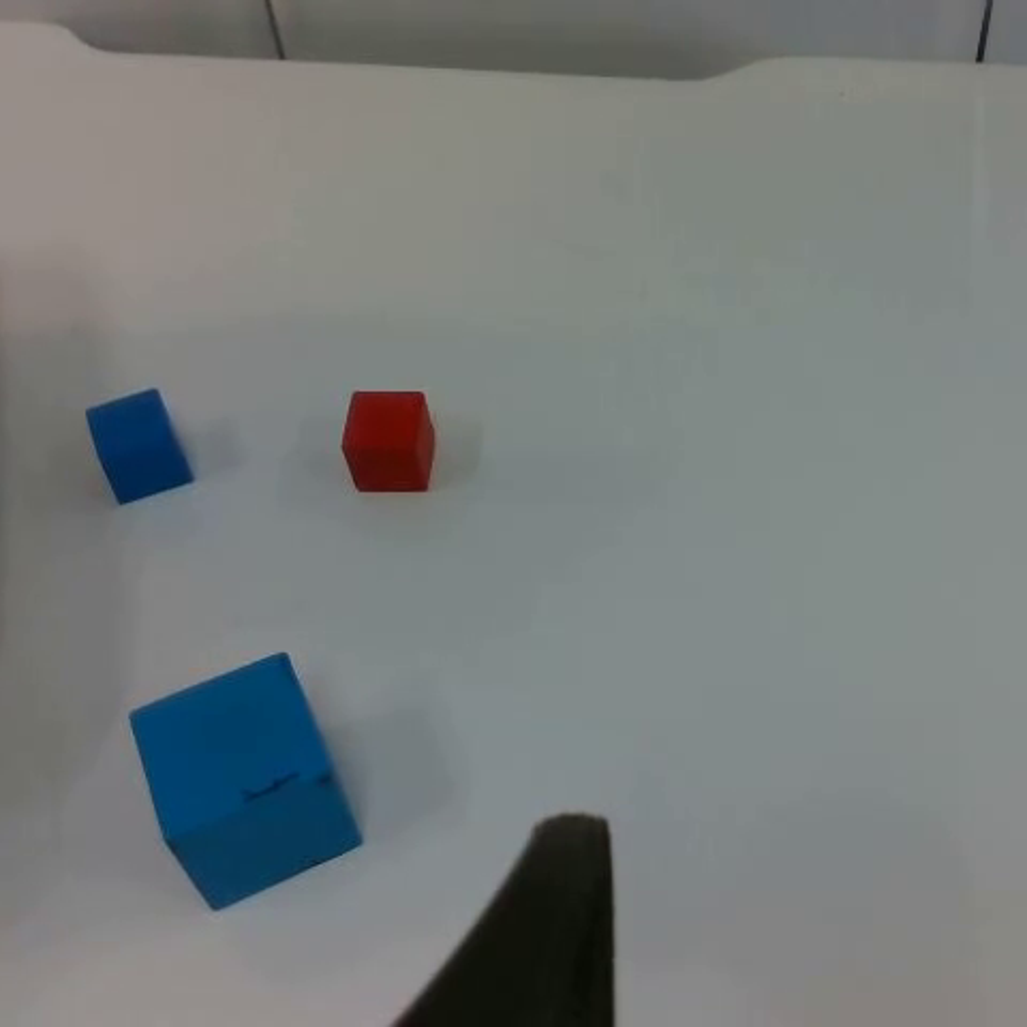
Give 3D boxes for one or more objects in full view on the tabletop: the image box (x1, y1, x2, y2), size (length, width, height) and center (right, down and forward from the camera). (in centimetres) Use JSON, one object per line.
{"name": "small blue cube", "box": [131, 655, 362, 909], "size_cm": [5.1, 5.0, 4.7], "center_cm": [-8.0, 8.6, 41.9]}
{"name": "red cube", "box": [342, 392, 436, 492], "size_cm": [3.3, 2.9, 2.8], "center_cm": [-4.6, -2.7, 52.9]}
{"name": "small blue cube", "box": [86, 389, 193, 505], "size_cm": [2.9, 2.8, 2.9], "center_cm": [-14.5, -2.5, 54.1]}

